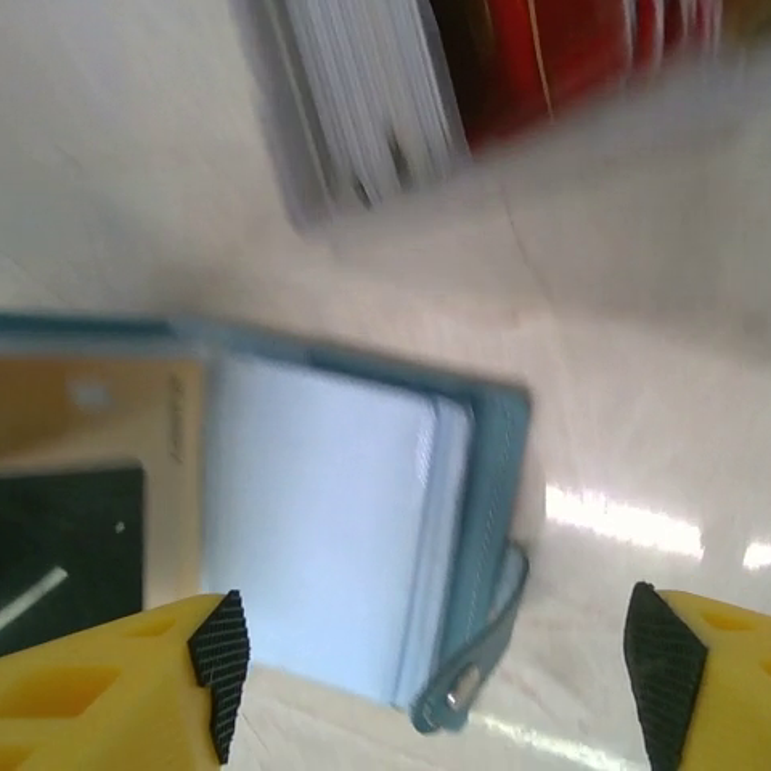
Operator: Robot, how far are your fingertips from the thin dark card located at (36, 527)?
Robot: 86 millimetres, roughly.
